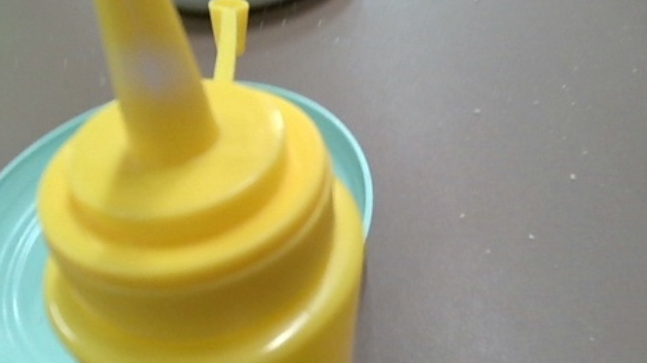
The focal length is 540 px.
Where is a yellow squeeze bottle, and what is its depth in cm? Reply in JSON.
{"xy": [204, 229], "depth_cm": 6.6}
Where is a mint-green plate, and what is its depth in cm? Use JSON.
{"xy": [3, 342], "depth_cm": 22.6}
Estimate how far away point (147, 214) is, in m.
0.065
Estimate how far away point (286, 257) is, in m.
0.070
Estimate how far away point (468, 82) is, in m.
0.320
